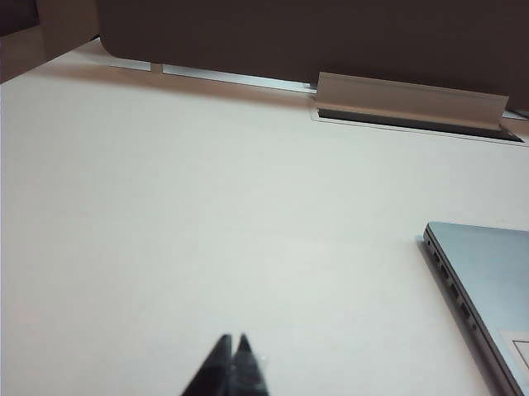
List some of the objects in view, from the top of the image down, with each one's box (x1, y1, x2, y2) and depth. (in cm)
- dark desk divider panel: [98, 0, 529, 109]; 69.6 cm
- silver laptop: [424, 222, 529, 396]; 32.3 cm

